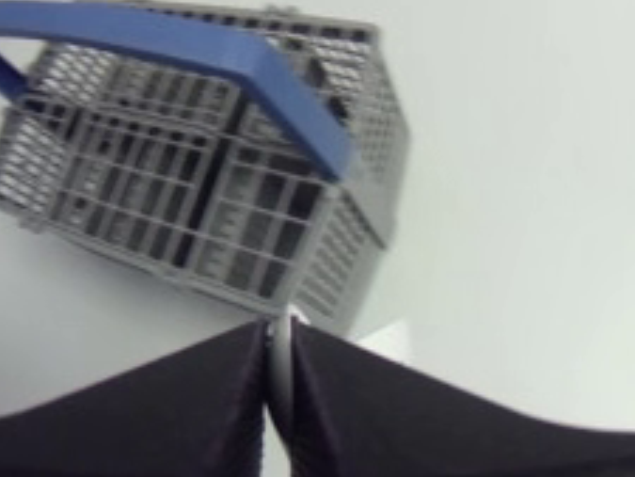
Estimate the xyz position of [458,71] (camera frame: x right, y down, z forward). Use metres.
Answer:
(0.096, -0.111, 0.416)

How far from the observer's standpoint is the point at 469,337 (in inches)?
14.37

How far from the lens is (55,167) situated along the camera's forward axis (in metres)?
0.35

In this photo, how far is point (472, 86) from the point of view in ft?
1.34

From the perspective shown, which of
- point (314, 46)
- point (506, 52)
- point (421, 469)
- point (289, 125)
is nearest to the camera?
point (421, 469)

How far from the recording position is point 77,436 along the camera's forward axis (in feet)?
0.17

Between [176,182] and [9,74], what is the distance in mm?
137

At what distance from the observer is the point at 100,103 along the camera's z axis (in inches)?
13.34

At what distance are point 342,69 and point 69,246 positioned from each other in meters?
0.27

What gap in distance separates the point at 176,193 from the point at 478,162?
19.2 centimetres

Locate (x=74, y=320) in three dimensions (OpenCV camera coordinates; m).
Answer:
(-0.177, 0.063, 0.448)

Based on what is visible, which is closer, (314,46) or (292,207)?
(292,207)

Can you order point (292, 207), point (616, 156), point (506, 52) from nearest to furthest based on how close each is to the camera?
1. point (292, 207)
2. point (616, 156)
3. point (506, 52)

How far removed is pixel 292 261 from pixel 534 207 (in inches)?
6.82

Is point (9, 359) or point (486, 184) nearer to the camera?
point (486, 184)

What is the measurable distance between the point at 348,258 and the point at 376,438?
0.919 feet

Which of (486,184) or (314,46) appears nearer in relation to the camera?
(314,46)

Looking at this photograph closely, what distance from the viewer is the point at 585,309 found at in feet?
1.15

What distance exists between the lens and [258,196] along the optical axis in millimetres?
297

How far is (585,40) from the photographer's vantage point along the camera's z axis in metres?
0.40

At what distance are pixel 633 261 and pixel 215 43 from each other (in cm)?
27.2

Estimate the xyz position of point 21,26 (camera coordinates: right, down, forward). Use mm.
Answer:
(-125, -87, 239)

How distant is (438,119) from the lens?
41.0 cm
